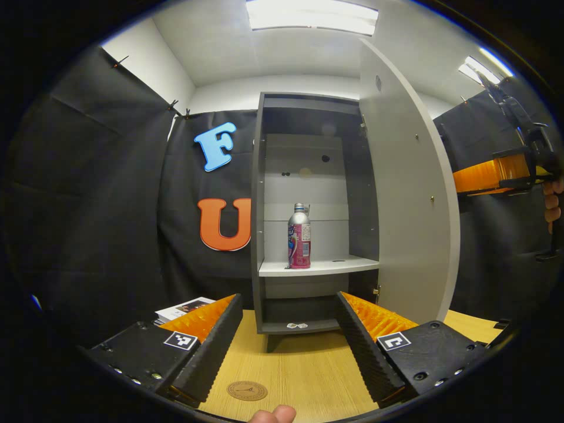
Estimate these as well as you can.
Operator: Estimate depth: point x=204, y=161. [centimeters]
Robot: 99.4 centimeters.
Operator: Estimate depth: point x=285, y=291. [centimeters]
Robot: 68.8 centimeters.
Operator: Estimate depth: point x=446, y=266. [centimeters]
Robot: 22.8 centimeters.
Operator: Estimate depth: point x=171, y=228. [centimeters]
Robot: 87.5 centimeters.
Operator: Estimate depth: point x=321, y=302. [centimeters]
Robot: 62.5 centimeters.
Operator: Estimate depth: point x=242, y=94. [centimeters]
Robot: 149.0 centimeters.
